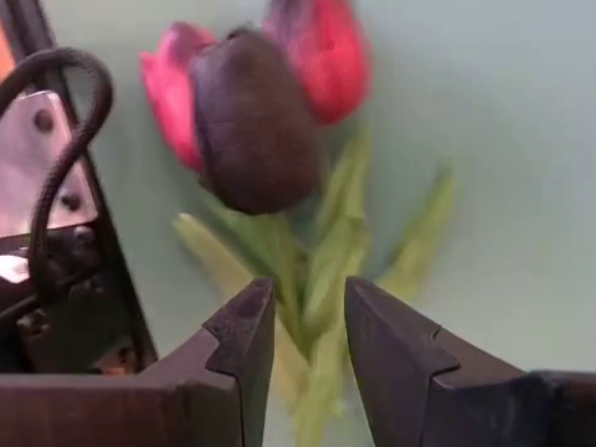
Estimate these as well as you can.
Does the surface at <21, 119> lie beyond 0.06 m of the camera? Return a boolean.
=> true
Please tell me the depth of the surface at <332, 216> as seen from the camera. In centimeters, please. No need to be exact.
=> Roughly 13 cm from the viewpoint.
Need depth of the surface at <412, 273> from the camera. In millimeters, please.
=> Looks like 139 mm.
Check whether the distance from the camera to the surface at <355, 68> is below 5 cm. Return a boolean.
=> false
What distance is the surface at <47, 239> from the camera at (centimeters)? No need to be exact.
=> Roughly 15 cm.
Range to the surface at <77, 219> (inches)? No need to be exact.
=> The depth is 6 in.
